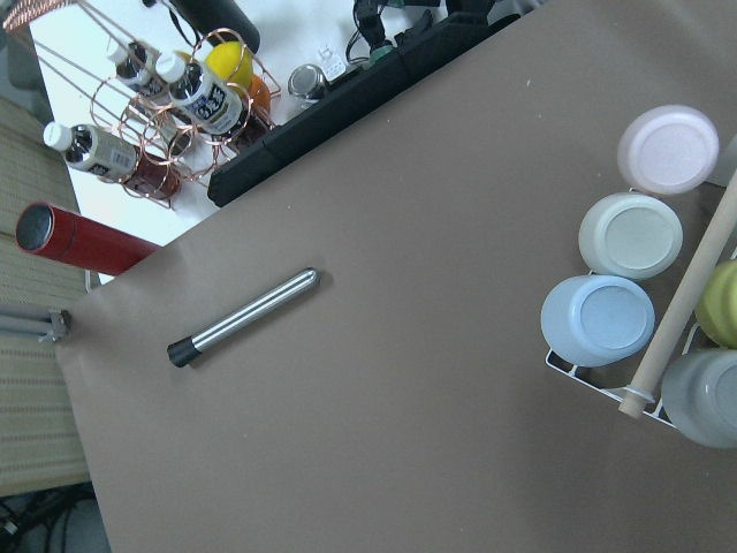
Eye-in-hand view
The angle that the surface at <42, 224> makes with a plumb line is 89°.
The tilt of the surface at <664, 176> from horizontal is 23°.
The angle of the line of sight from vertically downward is 22°.
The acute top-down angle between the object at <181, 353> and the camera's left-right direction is 27°.
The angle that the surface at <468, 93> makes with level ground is 0°.
